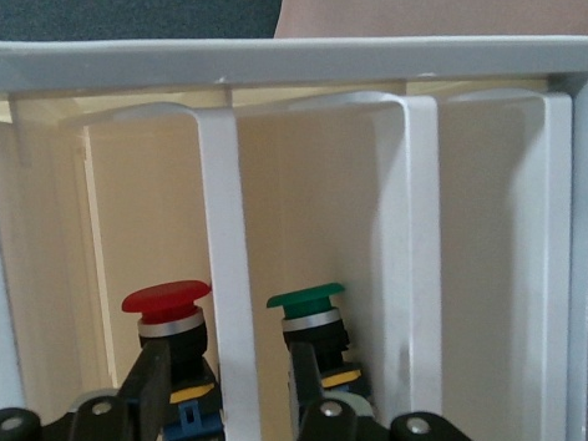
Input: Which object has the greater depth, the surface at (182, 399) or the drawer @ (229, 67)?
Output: the surface at (182, 399)
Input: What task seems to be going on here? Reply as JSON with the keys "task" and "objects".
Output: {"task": "picking up or sorting push buttons at a divided white bin", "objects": ["red push button", "green push button"]}
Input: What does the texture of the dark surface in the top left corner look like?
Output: It has a fine, speckled texture, a bit like carpet.
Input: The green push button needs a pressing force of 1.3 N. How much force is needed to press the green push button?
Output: Pressing the green push button takes 1.3 N.
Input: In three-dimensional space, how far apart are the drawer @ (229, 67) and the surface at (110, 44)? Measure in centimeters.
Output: 3.3 cm
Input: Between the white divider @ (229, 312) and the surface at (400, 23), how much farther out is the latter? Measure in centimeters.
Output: 17.2 cm
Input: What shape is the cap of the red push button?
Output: Round and mushroom-like
